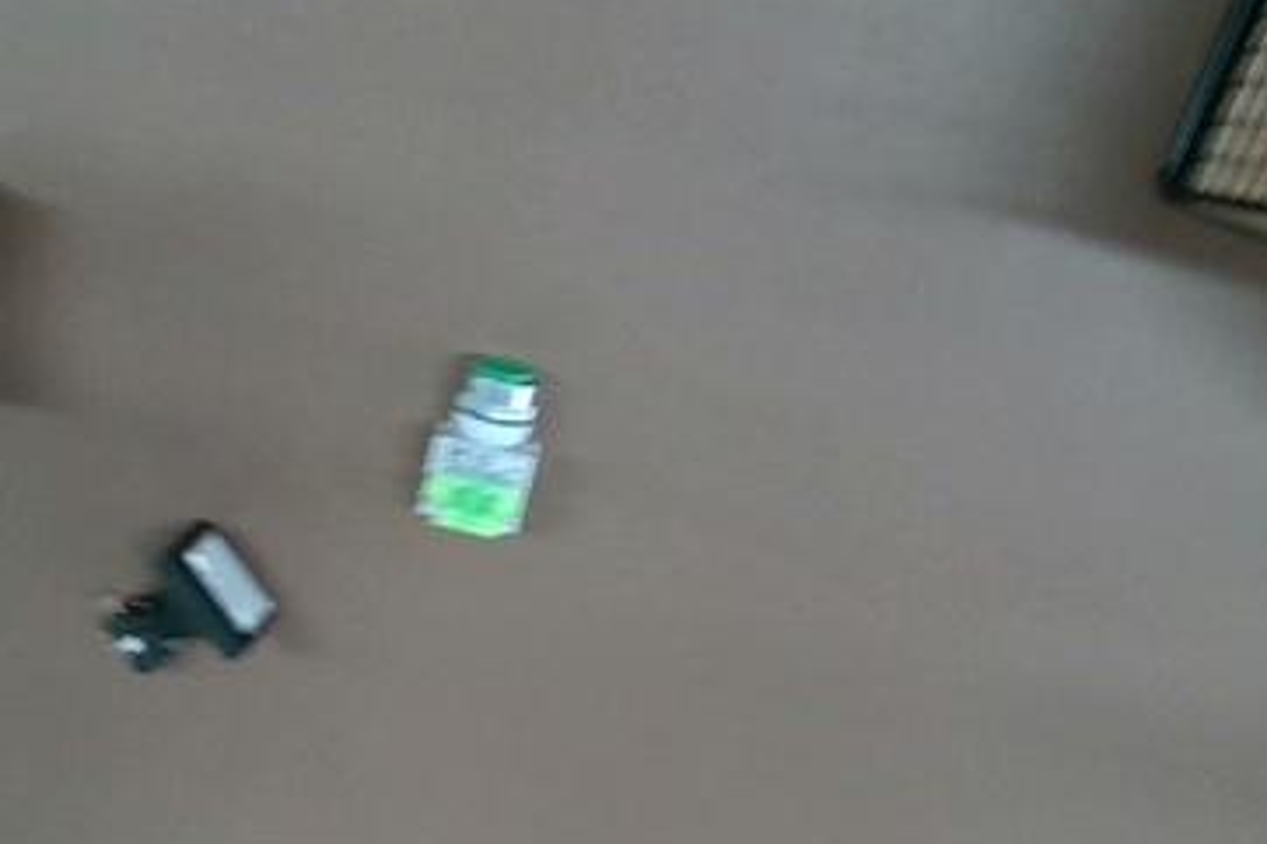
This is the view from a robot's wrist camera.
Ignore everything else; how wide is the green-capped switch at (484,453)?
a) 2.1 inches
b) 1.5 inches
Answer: b)
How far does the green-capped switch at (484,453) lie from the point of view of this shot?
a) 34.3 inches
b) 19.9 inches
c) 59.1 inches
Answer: b)
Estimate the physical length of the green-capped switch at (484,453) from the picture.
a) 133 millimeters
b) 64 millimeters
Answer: b)
